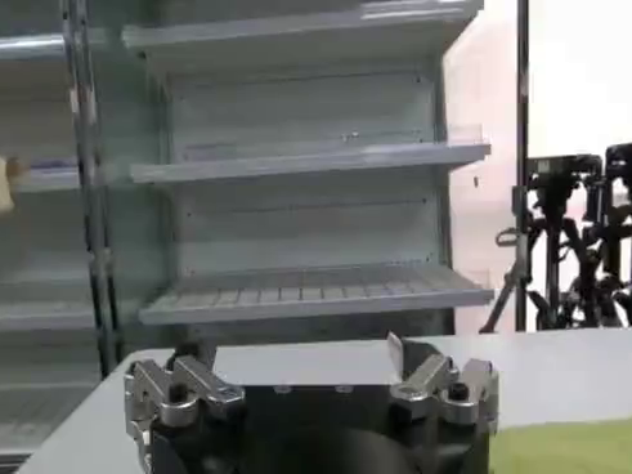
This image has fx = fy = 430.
Question: What's the depth of the shirt at (599,445) in this frame? Report lengths in meters. Just the number.
Answer: 0.38

Question: I'm wondering how far the point at (138,125) is from the shirt at (599,445). Report lengths in meters. Just the number.
Answer: 1.17

Question: how far away is the point at (138,125) from the camera in this shot
Report lengths in meters. Just the number.
Answer: 1.15

